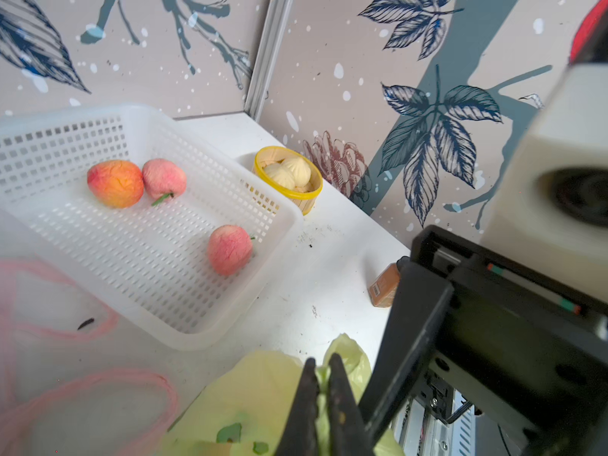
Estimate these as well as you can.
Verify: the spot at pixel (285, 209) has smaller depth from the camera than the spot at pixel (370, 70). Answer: yes
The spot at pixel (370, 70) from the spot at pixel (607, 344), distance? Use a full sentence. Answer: The spot at pixel (370, 70) and the spot at pixel (607, 344) sit about 69.7 centimeters from each other.
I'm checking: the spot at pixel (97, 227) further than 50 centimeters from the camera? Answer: no
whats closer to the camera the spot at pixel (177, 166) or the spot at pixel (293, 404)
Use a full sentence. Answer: Weighing the spot at pixel (177, 166) against the spot at pixel (293, 404) for camera distance, the nearer is the spot at pixel (293, 404).
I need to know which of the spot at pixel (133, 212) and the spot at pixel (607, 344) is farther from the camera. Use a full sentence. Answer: Seen from the camera, of the spot at pixel (133, 212) and the spot at pixel (607, 344) the further one is the spot at pixel (133, 212).
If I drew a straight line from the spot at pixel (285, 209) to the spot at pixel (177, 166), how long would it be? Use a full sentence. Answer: The distance separating the spot at pixel (285, 209) and the spot at pixel (177, 166) is roughly 19.9 centimeters.
